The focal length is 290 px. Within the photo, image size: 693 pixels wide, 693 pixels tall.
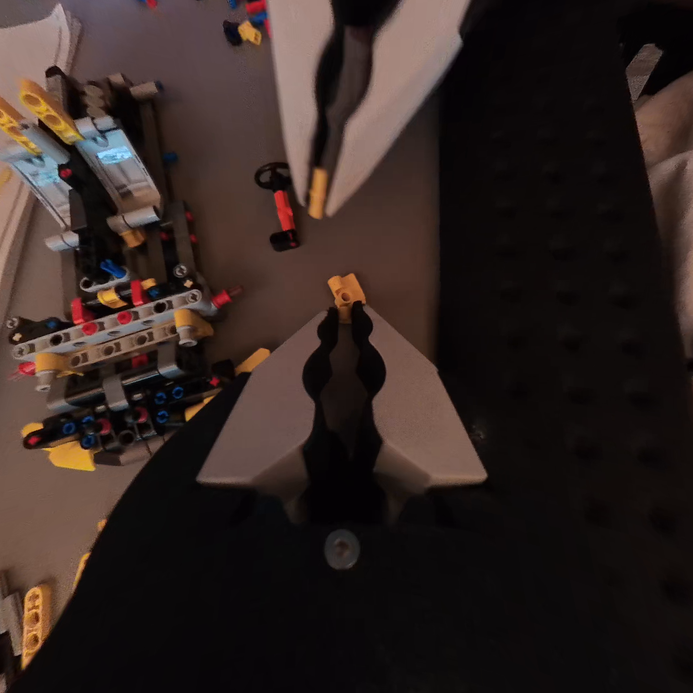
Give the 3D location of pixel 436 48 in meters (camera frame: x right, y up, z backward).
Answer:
(0.027, 0.091, -0.089)

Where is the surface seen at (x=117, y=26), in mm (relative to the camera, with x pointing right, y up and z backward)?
(-175, 244, -222)

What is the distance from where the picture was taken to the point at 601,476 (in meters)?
0.111

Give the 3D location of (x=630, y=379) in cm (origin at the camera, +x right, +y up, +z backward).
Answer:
(11.6, -1.3, -11.9)

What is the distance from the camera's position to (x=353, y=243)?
0.165m

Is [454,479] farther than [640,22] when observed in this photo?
No

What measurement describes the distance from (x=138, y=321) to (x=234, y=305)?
0.044m

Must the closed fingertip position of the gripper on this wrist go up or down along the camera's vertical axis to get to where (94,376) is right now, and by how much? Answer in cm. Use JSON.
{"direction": "down", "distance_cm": 2.9}

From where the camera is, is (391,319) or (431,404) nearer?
(431,404)

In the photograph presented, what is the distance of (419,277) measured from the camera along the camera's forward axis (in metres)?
0.158

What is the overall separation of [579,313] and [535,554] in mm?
113

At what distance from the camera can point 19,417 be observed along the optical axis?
151mm

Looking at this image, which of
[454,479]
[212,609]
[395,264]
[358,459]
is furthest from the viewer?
[395,264]

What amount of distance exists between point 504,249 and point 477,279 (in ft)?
0.065

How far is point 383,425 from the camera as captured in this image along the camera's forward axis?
0.077 meters

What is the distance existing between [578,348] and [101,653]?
6.33 inches

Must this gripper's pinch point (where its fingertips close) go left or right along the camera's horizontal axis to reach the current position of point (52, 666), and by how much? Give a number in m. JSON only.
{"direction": "left", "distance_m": 0.041}

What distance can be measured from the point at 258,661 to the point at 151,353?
0.141m

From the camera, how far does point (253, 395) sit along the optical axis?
0.087 m

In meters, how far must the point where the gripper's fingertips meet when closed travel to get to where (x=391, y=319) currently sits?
0.024

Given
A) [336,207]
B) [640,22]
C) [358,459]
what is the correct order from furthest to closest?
[640,22]
[358,459]
[336,207]

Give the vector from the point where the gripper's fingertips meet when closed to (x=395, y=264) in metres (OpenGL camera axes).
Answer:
(0.027, 0.031, -0.008)

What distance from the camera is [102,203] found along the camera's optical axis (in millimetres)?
148

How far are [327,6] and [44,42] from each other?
0.929 ft

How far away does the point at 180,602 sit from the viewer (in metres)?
0.044

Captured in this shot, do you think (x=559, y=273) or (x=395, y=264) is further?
(x=395, y=264)

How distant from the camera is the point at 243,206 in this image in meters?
0.176
